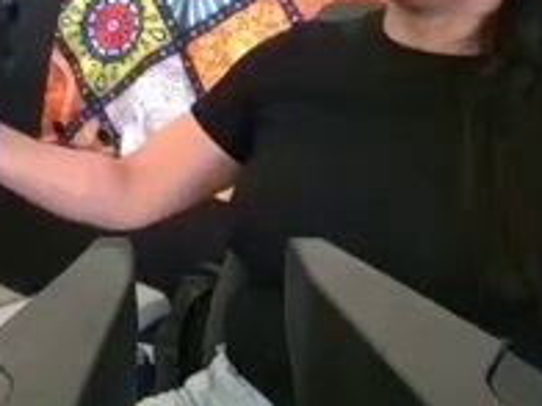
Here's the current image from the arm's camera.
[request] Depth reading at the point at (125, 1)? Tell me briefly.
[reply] 2.38 metres from the camera.
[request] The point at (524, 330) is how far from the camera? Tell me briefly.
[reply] 0.80 metres.
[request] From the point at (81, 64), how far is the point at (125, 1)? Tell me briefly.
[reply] That's roughly 0.22 metres.
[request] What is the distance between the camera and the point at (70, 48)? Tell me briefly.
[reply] Depth: 2.45 metres.
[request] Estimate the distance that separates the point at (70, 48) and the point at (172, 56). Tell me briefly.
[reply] Around 0.32 metres, point to point.
